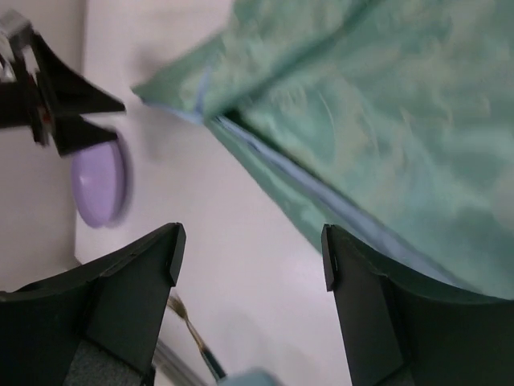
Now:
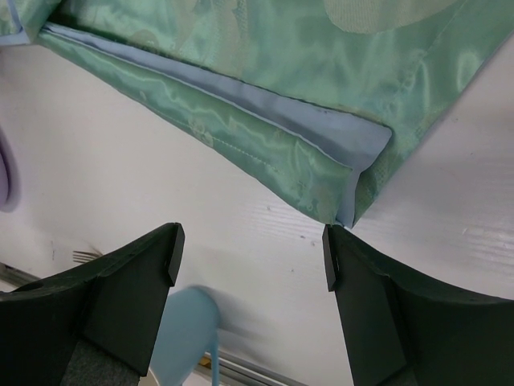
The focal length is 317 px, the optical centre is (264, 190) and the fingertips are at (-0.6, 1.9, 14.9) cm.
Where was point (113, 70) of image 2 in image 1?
[266, 173]
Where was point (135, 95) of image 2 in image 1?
[279, 200]
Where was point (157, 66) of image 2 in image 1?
[308, 185]
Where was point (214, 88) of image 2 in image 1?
[356, 224]
